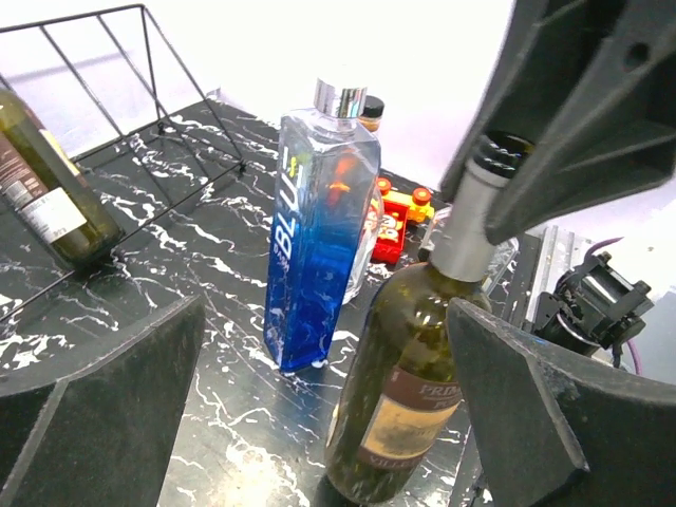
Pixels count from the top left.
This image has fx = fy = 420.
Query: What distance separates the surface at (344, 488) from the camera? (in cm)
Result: 30.1
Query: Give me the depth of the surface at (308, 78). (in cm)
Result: 79.8
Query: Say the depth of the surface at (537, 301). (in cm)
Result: 59.5
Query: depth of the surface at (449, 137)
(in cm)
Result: 72.6
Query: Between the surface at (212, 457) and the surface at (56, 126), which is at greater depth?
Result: surface at (56, 126)
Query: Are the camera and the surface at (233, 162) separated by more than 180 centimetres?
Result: no
